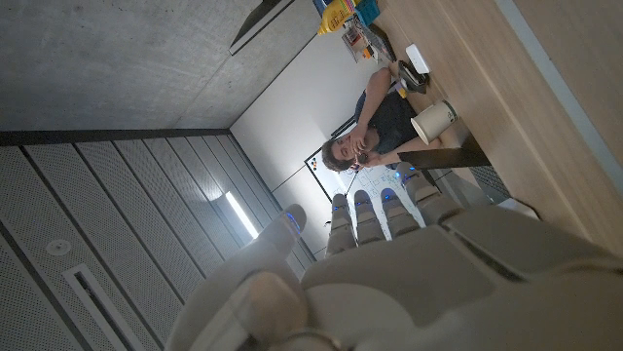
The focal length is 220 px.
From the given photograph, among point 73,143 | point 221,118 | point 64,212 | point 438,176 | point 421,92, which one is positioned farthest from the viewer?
point 221,118

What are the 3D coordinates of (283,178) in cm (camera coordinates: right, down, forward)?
(-34.3, -8.1, 256.5)

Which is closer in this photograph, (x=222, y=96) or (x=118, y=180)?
(x=118, y=180)

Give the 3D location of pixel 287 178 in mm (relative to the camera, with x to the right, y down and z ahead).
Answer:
(-295, -80, 2551)

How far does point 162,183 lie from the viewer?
1568 mm

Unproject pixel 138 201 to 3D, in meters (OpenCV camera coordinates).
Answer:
(-1.108, 0.088, 1.374)

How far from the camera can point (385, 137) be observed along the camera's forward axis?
125.9 cm

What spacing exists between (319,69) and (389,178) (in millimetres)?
1243

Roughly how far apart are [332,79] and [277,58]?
0.568 meters

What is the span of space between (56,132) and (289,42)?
173.4cm

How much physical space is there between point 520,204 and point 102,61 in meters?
1.708

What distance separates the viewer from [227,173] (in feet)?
7.217

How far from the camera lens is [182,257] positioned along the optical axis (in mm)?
1417

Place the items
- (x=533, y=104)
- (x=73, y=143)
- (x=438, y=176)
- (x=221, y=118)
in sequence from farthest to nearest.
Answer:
(x=221, y=118) > (x=438, y=176) > (x=73, y=143) > (x=533, y=104)

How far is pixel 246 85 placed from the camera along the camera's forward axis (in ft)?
6.999

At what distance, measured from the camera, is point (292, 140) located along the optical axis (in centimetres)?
244.2

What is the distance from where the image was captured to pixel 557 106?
0.697 feet

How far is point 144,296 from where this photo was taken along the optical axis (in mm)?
1155

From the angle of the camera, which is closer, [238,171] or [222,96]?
[222,96]

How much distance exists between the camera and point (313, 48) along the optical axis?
86.57 inches

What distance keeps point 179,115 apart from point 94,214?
3.141 feet

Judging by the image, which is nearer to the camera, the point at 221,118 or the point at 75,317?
the point at 75,317

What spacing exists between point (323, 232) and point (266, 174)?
37.16 inches
